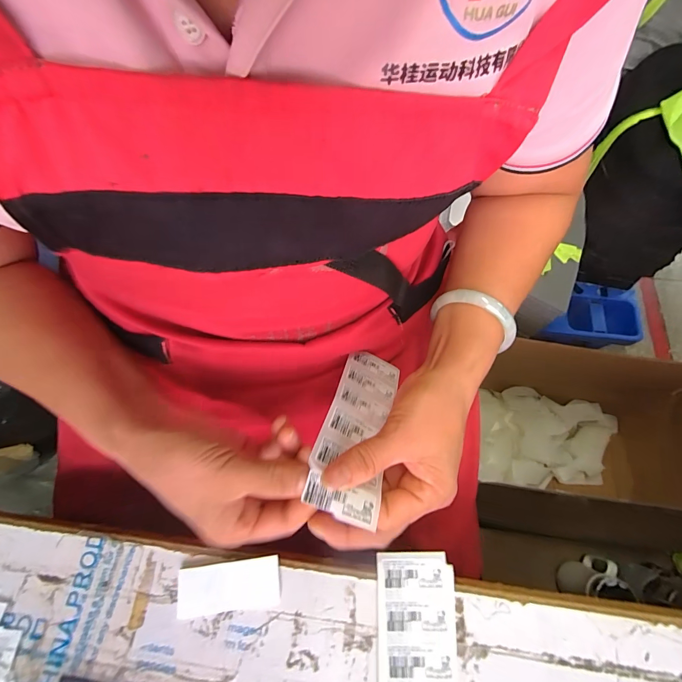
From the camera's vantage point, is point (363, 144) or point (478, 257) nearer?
point (363, 144)

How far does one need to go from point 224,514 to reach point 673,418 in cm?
104.2

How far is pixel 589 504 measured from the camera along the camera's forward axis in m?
0.91

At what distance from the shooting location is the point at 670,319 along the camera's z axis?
3.651 feet

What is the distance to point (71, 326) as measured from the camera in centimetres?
26.9

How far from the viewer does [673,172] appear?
2.250 ft

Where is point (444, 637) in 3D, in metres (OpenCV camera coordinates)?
(0.073, 0.208, 0.237)

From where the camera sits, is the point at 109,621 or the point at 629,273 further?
the point at 629,273

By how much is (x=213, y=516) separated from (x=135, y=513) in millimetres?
277

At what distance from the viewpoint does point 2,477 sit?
22.79 inches

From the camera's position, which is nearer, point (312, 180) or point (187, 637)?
point (312, 180)

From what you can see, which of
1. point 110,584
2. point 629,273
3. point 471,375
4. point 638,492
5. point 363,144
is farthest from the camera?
point 629,273

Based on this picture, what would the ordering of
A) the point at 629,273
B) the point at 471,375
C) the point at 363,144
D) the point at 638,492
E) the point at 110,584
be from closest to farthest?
the point at 363,144
the point at 471,375
the point at 110,584
the point at 638,492
the point at 629,273

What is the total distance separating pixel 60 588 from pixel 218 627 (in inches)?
5.08

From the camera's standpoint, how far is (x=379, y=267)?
0.805 feet

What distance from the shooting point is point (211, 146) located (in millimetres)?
152

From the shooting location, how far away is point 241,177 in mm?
165

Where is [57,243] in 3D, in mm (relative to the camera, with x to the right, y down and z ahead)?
(-152, -52, 181)

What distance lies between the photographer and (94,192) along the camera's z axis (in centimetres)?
15.4

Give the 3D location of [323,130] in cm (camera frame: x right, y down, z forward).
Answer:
(-0.8, -9.9, 16.0)

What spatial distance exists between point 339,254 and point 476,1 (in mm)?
128

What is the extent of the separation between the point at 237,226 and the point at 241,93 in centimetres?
5.9

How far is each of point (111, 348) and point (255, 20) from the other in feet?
0.80
